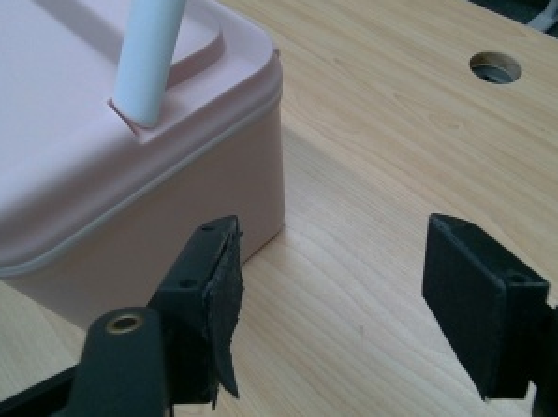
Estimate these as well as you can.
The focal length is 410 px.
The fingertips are 165 millimeters off the table.
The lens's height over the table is 263 millimeters.
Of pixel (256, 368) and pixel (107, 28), pixel (256, 368) is lower.
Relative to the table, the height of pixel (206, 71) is 149 millimeters.
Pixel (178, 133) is 143 millimeters above the table.
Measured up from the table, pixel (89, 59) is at 157 millimeters.
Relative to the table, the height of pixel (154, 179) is 132 millimeters.
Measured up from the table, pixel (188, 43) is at 158 millimeters.
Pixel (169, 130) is 147 millimeters above the table.
